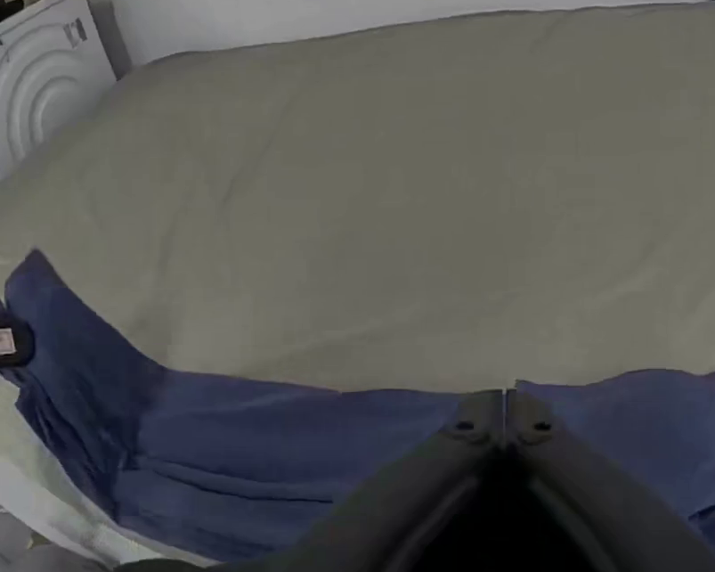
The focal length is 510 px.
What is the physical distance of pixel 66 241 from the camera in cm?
75.4

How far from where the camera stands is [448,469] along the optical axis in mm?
85

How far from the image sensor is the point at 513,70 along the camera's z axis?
747mm

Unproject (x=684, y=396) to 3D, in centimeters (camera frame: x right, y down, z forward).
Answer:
(20.3, 8.2, 27.8)

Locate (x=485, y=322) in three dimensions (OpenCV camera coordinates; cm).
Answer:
(10.7, 3.2, 42.2)

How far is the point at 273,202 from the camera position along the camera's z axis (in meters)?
0.651

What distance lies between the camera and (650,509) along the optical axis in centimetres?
6.4

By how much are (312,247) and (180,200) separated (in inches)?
11.10

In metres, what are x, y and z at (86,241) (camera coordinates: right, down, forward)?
(-0.423, -0.047, 0.734)

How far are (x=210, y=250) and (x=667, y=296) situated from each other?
1.652 feet

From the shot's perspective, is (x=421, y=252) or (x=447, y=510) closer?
(x=447, y=510)

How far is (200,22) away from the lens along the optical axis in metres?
1.405

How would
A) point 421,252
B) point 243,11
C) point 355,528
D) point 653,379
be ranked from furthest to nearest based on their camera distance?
point 243,11, point 421,252, point 653,379, point 355,528

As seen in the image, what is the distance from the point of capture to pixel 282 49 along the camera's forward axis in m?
1.180

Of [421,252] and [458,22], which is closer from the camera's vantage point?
[421,252]

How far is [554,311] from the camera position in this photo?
40.6 cm

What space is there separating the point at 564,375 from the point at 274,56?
1.050 metres

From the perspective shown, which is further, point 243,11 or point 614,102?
point 243,11

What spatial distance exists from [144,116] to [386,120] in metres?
0.642

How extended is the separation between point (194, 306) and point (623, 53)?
75.8 cm

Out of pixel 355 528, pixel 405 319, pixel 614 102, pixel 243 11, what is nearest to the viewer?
pixel 355 528

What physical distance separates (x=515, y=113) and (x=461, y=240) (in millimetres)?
264

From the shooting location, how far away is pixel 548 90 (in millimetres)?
668
